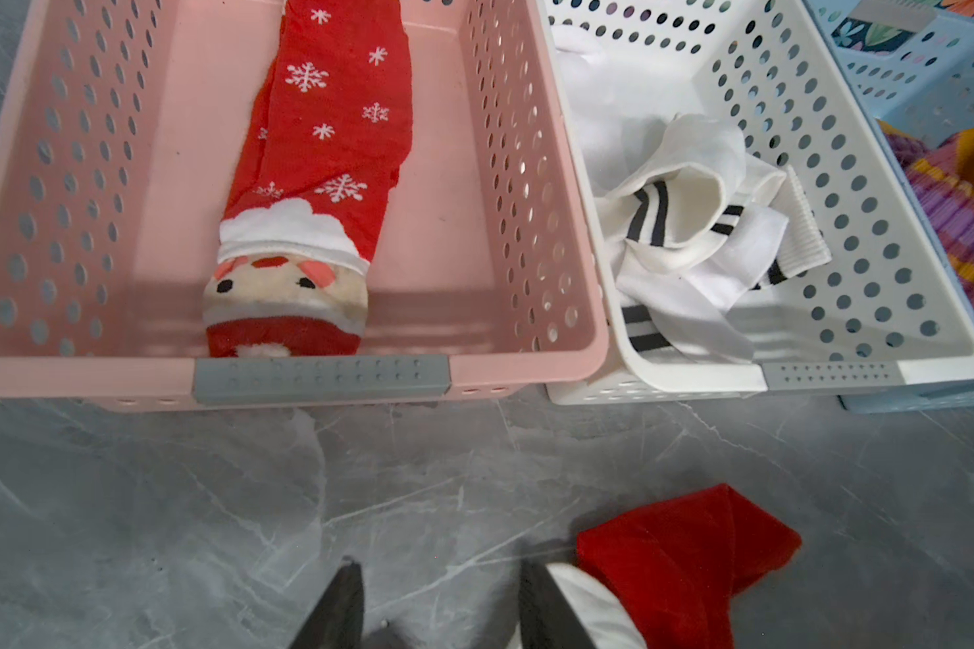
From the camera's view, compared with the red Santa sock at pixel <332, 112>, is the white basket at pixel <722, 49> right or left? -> Right
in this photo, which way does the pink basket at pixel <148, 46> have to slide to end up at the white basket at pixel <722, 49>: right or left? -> Right
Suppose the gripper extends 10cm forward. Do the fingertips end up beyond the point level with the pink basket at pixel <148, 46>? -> No
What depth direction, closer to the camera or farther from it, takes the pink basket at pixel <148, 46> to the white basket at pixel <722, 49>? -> Farther
